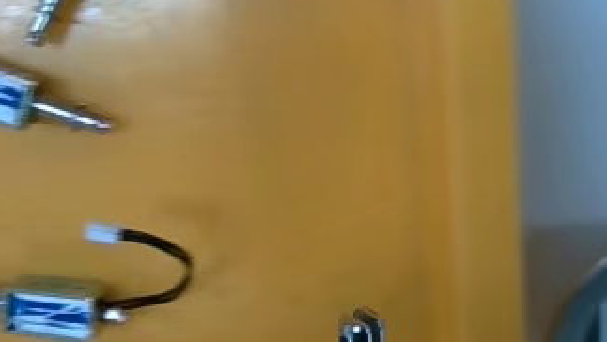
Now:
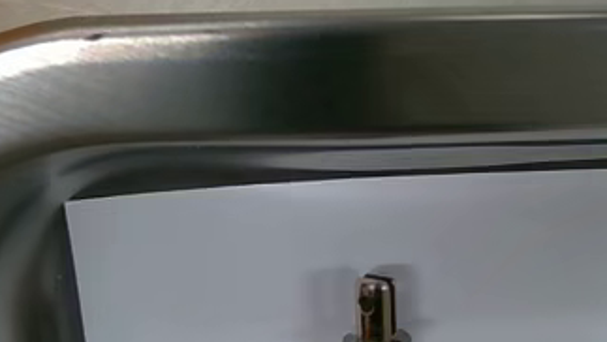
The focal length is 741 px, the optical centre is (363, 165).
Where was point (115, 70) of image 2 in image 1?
out of view
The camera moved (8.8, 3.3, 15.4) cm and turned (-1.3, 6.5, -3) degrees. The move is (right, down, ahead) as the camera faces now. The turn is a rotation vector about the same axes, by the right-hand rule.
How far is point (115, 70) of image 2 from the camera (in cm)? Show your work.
In image 1: out of view, so can't triangulate
Estimated depth ≈ 7.1 cm
